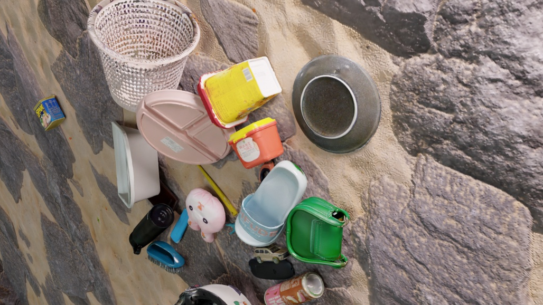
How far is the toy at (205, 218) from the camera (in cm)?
120.5
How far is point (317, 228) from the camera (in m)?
0.907
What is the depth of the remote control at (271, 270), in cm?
111.9
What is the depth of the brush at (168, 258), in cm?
139.6
